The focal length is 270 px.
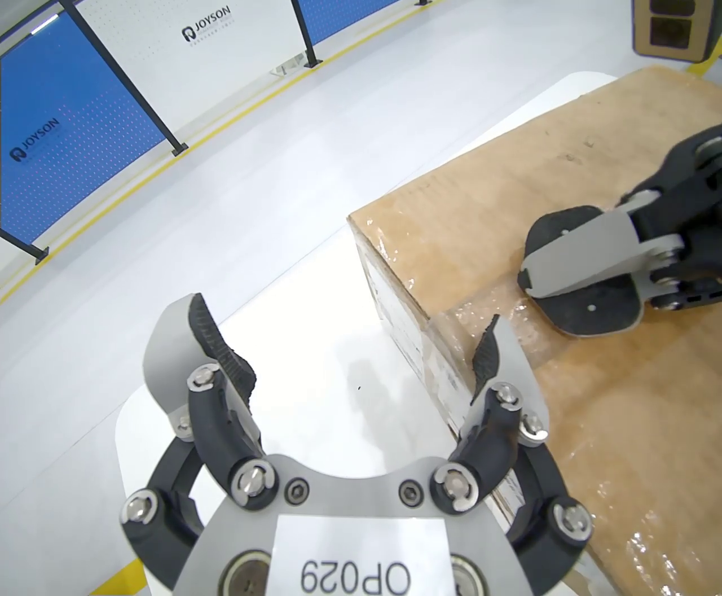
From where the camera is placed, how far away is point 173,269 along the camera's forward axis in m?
1.494

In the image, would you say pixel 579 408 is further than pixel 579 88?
No

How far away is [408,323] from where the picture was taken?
17.7 centimetres

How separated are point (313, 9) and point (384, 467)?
3.198 metres

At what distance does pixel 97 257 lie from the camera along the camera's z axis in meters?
1.774

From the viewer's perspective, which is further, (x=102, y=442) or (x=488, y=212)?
(x=102, y=442)

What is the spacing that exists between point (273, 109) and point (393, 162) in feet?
4.352

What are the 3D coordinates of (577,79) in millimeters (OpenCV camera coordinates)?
(420, -416, 451)

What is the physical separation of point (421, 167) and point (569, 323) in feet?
4.817

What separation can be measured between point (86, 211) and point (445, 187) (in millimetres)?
3015

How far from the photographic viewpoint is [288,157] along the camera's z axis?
1.715 metres

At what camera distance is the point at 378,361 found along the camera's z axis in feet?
0.986

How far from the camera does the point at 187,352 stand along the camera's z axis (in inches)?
3.10

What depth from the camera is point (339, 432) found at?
0.903 feet

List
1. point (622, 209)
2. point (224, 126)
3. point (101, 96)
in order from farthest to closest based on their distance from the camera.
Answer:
point (224, 126) → point (101, 96) → point (622, 209)

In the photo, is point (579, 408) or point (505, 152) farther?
point (505, 152)

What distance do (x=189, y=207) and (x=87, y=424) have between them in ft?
4.396

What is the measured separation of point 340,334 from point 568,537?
0.892 feet

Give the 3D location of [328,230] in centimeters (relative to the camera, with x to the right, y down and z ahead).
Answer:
(-10.7, -36.3, 132.9)

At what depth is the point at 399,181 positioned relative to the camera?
4.478 ft

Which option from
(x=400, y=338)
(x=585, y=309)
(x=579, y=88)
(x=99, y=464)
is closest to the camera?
(x=585, y=309)

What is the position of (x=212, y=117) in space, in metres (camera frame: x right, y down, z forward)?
(-1.179, -1.600, 2.226)

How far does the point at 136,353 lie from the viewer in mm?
1277
